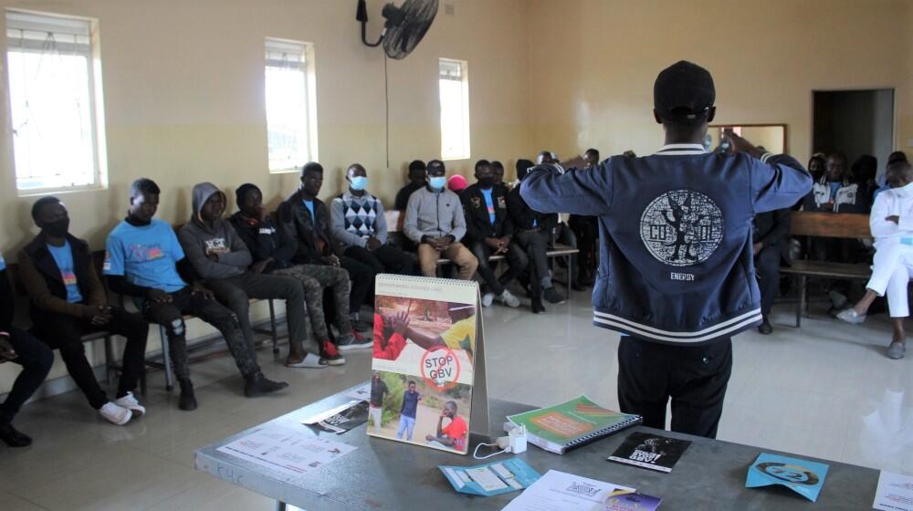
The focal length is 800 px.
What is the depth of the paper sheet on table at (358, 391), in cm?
224.6
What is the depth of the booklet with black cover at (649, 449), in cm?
177.8
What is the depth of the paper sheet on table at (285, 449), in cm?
185.4
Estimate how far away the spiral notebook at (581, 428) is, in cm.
193.8
